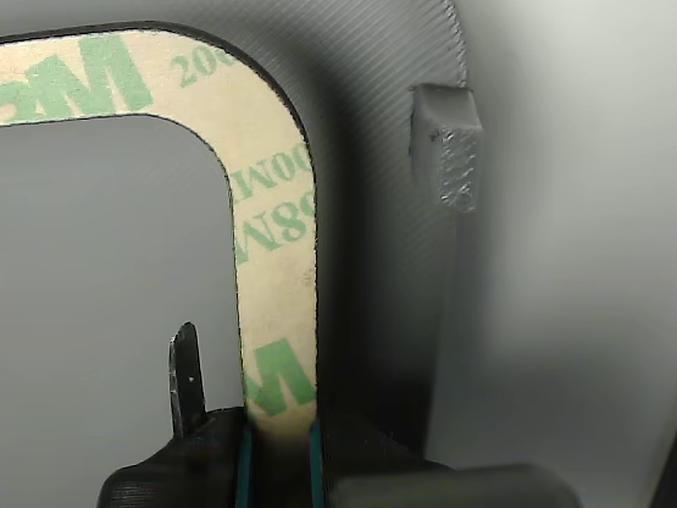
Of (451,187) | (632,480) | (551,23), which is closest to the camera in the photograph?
(451,187)

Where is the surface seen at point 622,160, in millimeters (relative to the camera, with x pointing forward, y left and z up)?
(185, -66, 22)

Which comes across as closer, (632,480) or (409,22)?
(409,22)

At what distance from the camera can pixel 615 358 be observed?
0.686ft

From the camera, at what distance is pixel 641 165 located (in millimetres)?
185

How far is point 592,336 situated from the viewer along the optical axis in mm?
206

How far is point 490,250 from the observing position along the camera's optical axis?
0.648 feet

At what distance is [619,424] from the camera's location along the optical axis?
0.717ft

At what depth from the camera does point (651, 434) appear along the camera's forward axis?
0.721ft

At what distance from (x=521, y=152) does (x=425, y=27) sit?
69mm

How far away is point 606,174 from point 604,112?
15 mm

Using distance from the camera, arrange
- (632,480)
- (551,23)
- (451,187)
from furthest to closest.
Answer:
(632,480)
(551,23)
(451,187)

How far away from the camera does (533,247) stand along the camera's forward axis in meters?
0.196

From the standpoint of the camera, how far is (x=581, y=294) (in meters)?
0.201

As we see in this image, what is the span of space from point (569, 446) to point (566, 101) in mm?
99

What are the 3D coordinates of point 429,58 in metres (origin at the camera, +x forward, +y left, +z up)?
(0.127, -0.014, 0.030)

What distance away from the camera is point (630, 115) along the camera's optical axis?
0.589 feet

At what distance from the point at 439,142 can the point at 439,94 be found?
15mm

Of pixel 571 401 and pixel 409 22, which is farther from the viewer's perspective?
pixel 571 401

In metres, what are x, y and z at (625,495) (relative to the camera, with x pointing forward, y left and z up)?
(0.231, -0.087, -0.072)

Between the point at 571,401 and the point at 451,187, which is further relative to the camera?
the point at 571,401

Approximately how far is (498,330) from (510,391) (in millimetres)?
19

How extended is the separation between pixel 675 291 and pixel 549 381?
42mm
